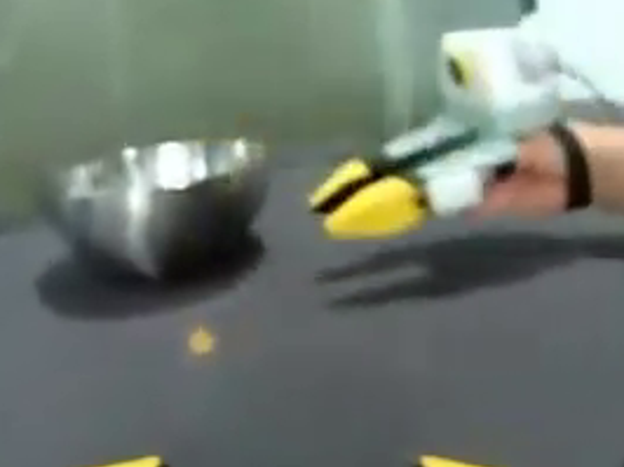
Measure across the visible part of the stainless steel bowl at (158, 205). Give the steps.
Real size ~ 16.7 cm
Opposite edges: (55, 227), (264, 195)
Apparent size = sqrt((264 - 55)**2 + (227 - 195)**2) = 211 px
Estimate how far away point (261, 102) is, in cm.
85.1
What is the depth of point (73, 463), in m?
0.199
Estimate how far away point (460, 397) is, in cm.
22.5
